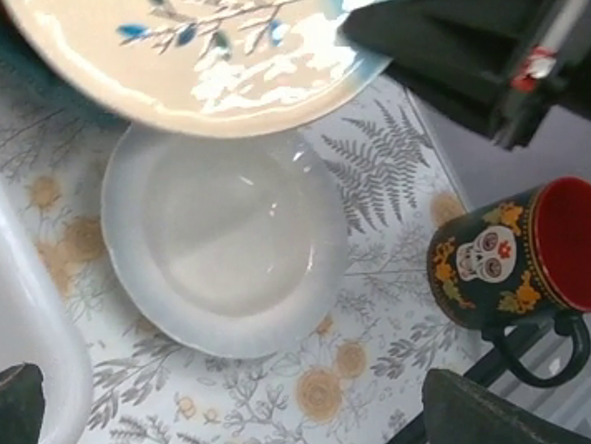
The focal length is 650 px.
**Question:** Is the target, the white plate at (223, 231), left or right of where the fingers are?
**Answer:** left

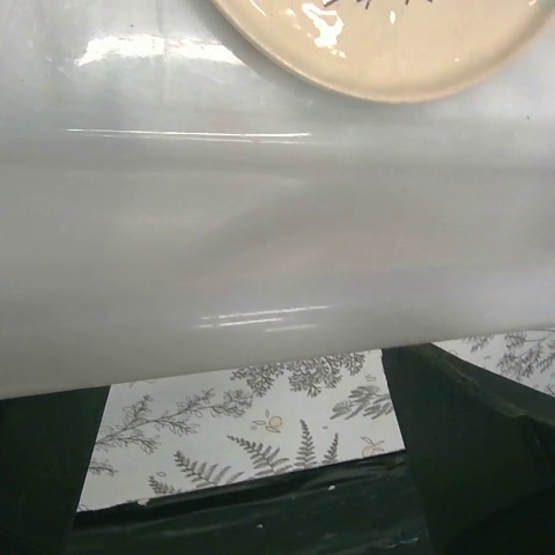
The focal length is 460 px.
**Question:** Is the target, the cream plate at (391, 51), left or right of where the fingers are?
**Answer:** right

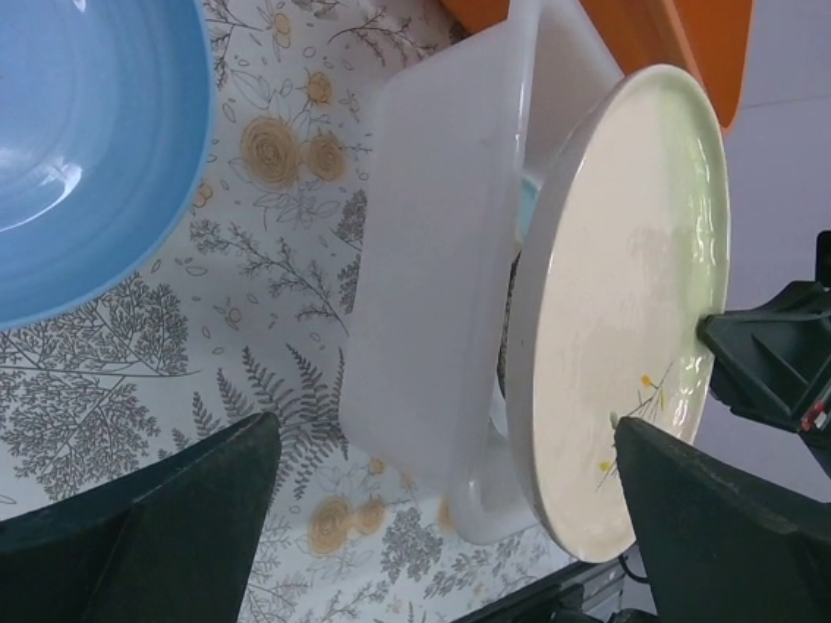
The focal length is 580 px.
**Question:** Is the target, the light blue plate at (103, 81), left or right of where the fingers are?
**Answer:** left

